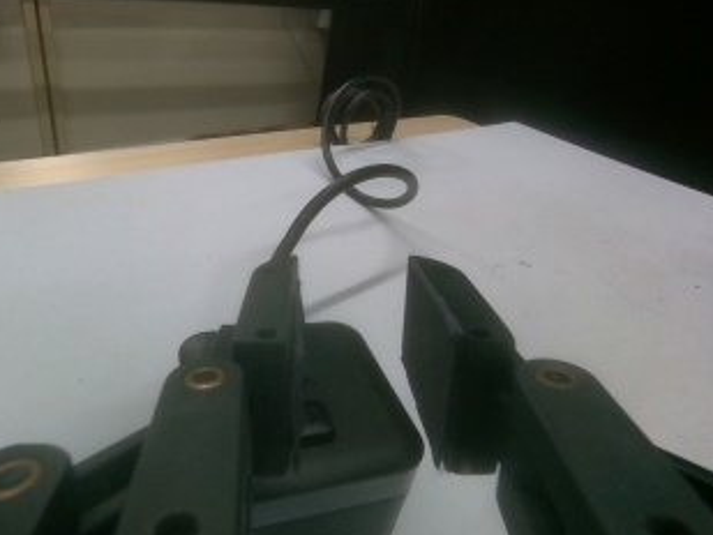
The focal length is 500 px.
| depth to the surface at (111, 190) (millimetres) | 333 |
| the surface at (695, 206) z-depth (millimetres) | 518 |
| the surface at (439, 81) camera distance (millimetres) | 1235 |
